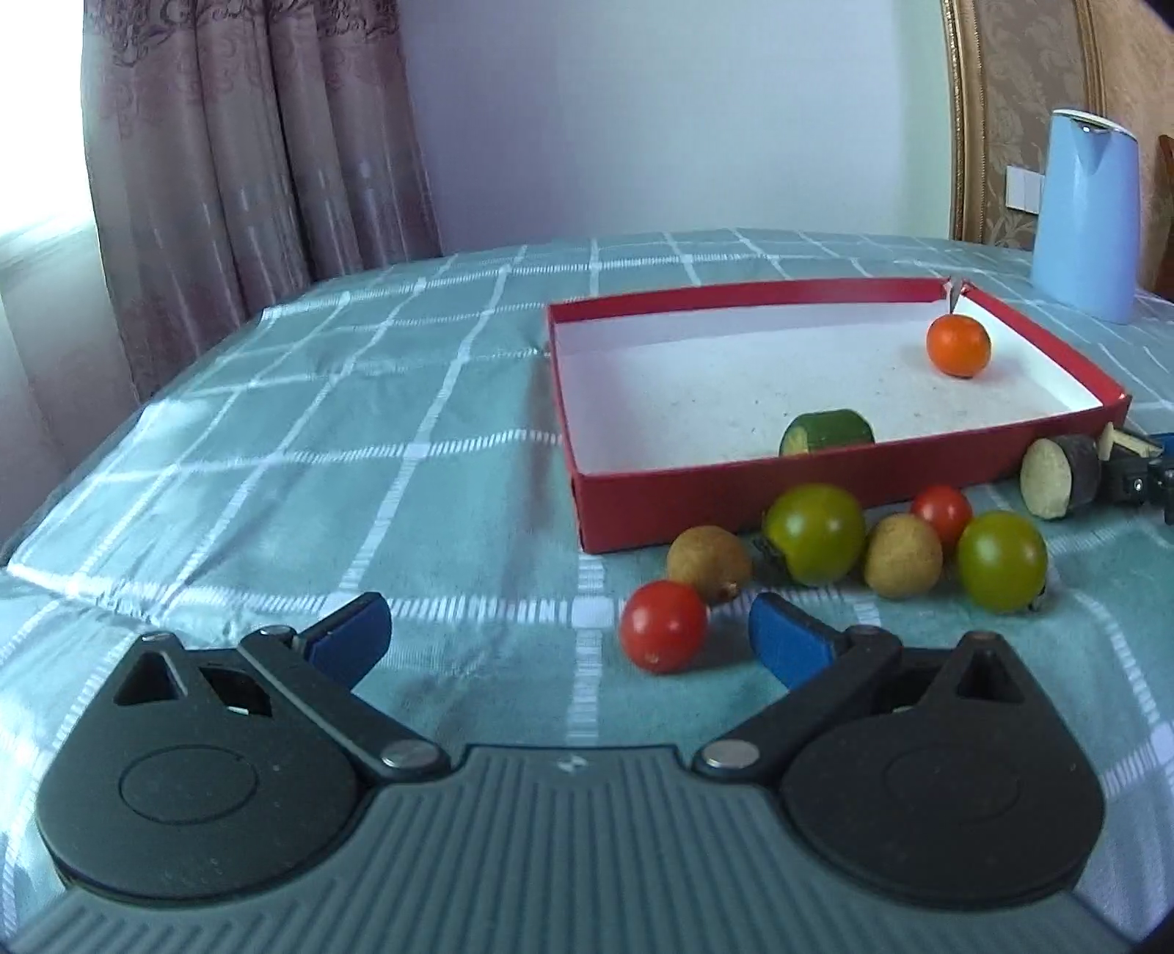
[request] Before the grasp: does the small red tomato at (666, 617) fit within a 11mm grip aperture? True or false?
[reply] false
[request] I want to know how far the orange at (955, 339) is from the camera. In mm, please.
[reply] 271
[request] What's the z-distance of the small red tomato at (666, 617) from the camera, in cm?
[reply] 14.8
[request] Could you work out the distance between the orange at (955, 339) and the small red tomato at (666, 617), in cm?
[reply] 27.2
